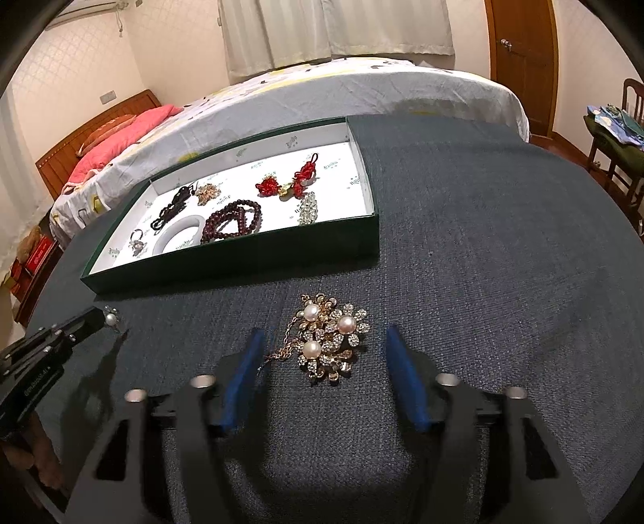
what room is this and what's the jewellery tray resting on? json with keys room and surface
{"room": "bedroom", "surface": "dark grey fabric"}
How far is it from the point at (223, 132) over to the brooch at (330, 336)? A rough figure will do.
0.56 m
How far away does the point at (129, 326) sit from the point where this was shot? A rough figure will do.
0.17 m
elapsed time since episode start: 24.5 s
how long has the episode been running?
It has been running for 24.5 s.
Need the farther of the point at (223, 132) and the point at (417, 403) from the camera.
The point at (223, 132)
What's the range from the camera to the brooch at (330, 336)? A rough figure will do.
0.12 m
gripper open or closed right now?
The gripper is open.
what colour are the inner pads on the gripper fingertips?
blue
